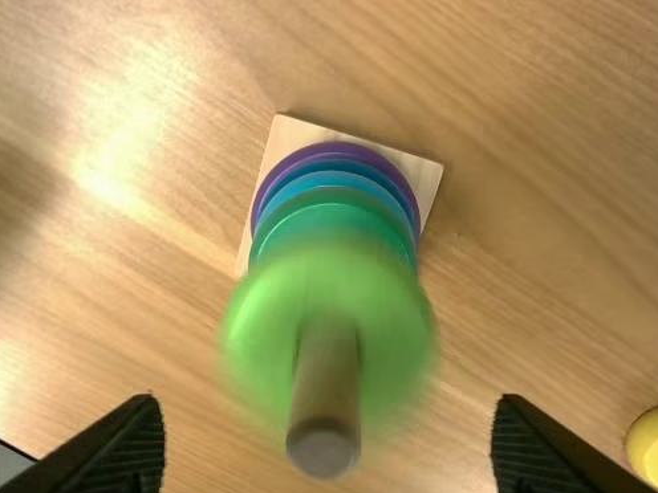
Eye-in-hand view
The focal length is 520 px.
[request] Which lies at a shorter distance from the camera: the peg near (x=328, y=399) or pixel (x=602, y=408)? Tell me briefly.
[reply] Should be the peg near (x=328, y=399).
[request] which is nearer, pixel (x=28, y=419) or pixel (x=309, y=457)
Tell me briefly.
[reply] Pixel (x=309, y=457), I think.
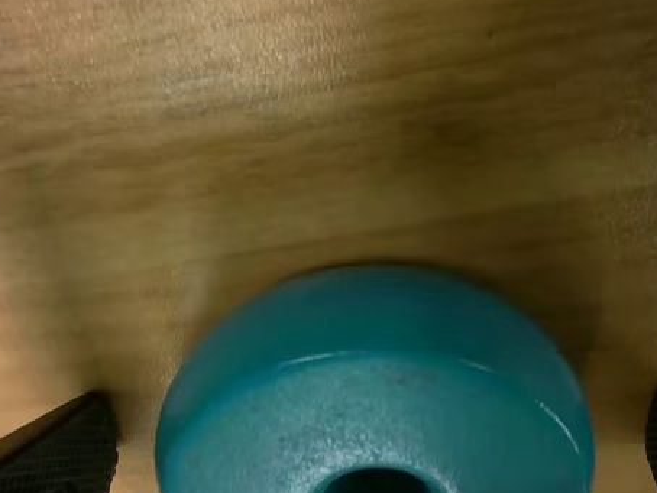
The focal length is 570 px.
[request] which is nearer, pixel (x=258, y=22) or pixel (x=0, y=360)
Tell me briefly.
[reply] Pixel (x=258, y=22), I think.
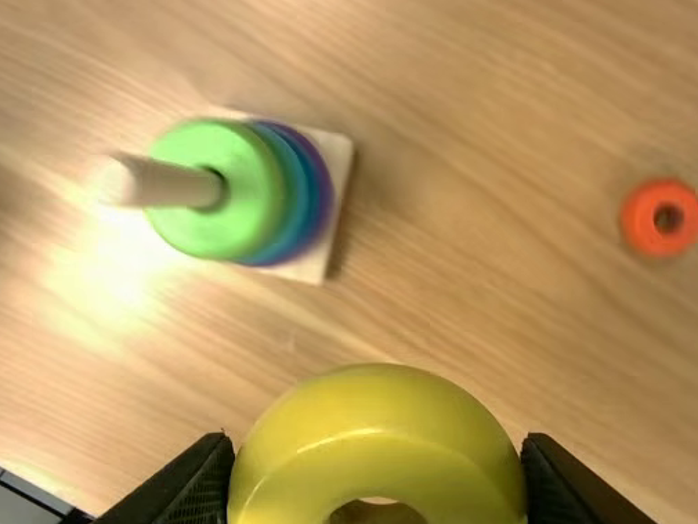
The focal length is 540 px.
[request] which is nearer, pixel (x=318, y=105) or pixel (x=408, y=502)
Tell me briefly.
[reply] Pixel (x=408, y=502), I think.
